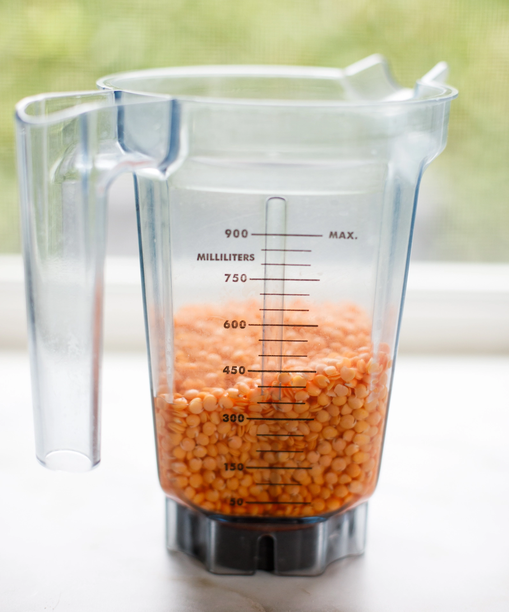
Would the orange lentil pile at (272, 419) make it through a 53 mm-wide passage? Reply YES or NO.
NO

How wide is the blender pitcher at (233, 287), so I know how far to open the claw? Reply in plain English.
It measures about 165 mm.

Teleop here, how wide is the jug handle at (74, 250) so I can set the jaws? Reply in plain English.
I'd say 33 mm.

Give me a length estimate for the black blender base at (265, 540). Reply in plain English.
92 mm, roughly.

